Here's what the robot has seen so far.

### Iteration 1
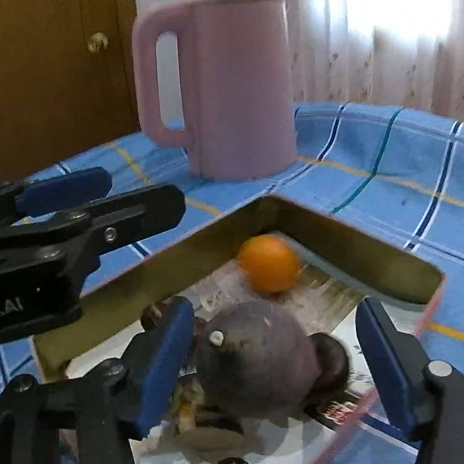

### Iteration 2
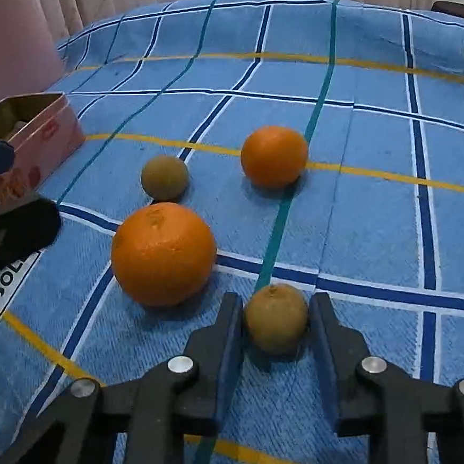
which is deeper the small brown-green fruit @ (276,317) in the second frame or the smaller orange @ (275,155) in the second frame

The smaller orange.

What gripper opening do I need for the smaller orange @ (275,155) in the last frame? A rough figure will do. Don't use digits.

Four centimetres.

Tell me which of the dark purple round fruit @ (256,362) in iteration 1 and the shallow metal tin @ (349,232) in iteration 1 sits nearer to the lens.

The dark purple round fruit.

